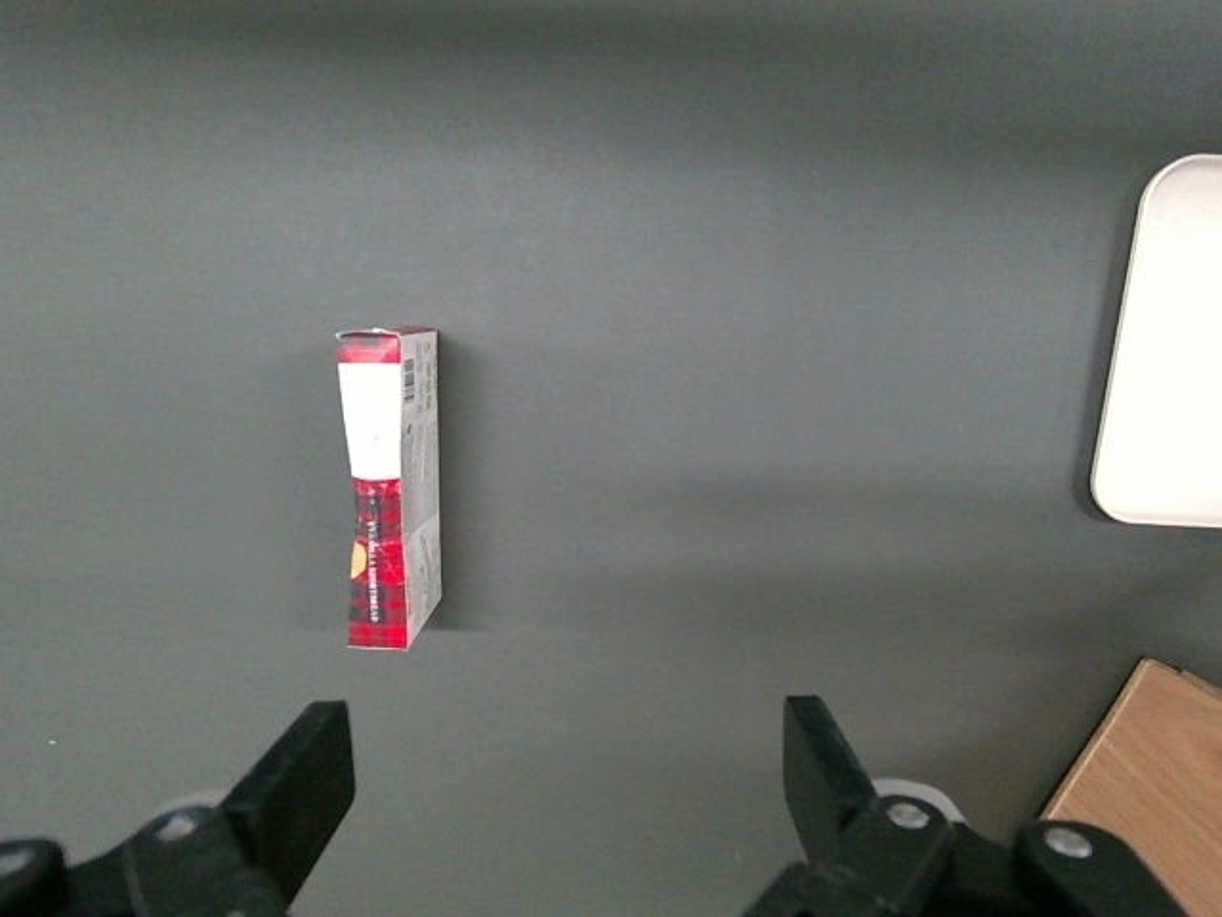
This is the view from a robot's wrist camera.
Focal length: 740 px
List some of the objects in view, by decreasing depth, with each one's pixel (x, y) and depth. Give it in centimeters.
- white tray: [1159, 442]; 54.6 cm
- red and white box: [388, 379]; 43.9 cm

